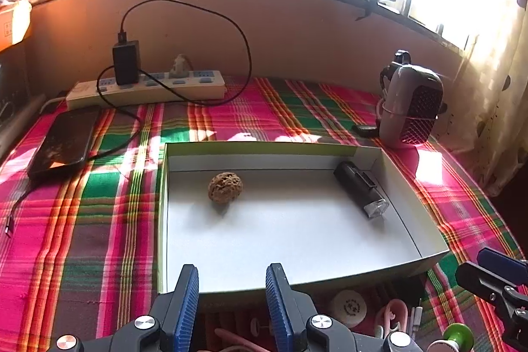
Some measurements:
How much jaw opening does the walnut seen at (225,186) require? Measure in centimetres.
2.8 centimetres

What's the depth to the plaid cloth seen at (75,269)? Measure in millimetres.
176 millimetres

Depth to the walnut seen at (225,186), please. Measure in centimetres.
21.8 centimetres

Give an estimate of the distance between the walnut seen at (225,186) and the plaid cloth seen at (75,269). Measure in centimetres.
14.0 centimetres

